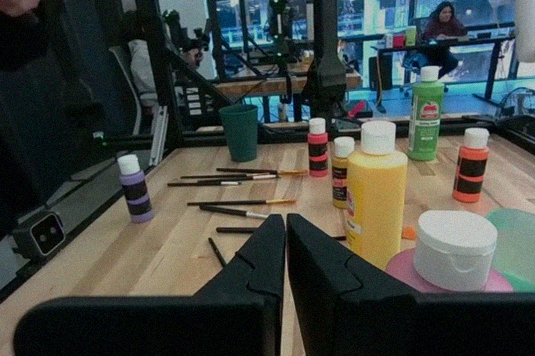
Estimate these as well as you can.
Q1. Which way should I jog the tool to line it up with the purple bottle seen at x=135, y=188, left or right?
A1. Left

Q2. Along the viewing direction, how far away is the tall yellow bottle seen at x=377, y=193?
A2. 0.264m

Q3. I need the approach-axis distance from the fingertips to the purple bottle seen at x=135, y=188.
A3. 0.330m

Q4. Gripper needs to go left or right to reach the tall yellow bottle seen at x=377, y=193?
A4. Right

